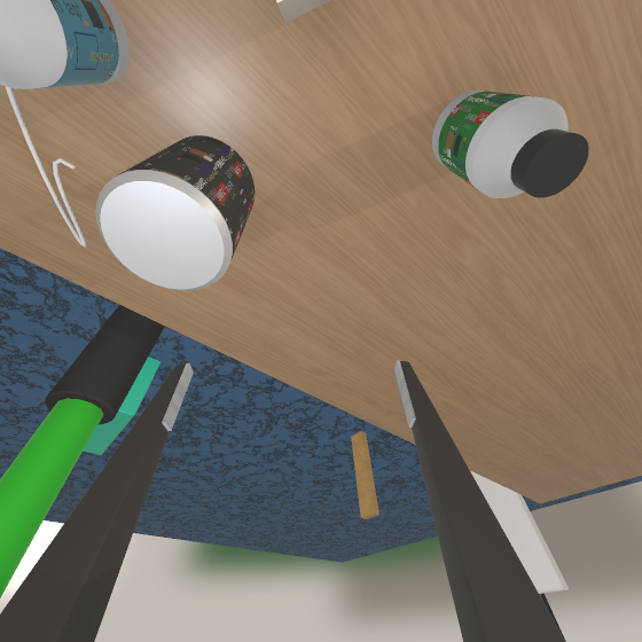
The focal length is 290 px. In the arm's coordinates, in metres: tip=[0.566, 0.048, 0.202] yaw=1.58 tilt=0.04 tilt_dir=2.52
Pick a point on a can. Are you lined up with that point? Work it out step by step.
Can: at (178, 213)
Spot straight below the gripper: (300, 208)
Gap right in the image ≈ -0.063 m
Gap up in the image ≈ 0.038 m
Image right, in the arm's axes = (cos(yaw), sin(yaw)) = (cos(1.58), sin(1.58)) = (-0.009, 1.000)
Image up, in the arm's axes = (-sin(yaw), cos(yaw)) = (-1.000, -0.009)
Move = gap right · image right + gap up · image up = -0.063 · (-0.009, 1.000) + 0.038 · (-1.000, -0.009) = (-0.037, -0.063) m
Target = tip + move = (0.566, 0.048) + (-0.037, -0.063) = (0.529, -0.015) m
Distance to move = √((-0.037)² + (-0.063)²) = 0.073 m
Lined up (within 0.02 m)? 0.073 ≥ 0.02, so no
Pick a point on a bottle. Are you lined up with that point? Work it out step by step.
Bottle: at (509, 143)
Spot straight below the gripper: (300, 208)
Gap right in the image ≈ 0.118 m
Gap up in the image ≈ 0.066 m
Image right, in the arm's axes = (cos(yaw), sin(yaw)) = (cos(1.58), sin(1.58)) = (-0.009, 1.000)
Image up, in the arm's axes = (-sin(yaw), cos(yaw)) = (-1.000, -0.009)
Move = gap right · image right + gap up · image up = 0.118 · (-0.009, 1.000) + 0.066 · (-1.000, -0.009) = (-0.067, 0.117) m
Target = tip + move = (0.566, 0.048) + (-0.067, 0.117) = (0.499, 0.165) m
Distance to move = √((-0.067)² + 0.117²) = 0.135 m
Lined up (within 0.02 m)? 0.135 ≥ 0.02, so no
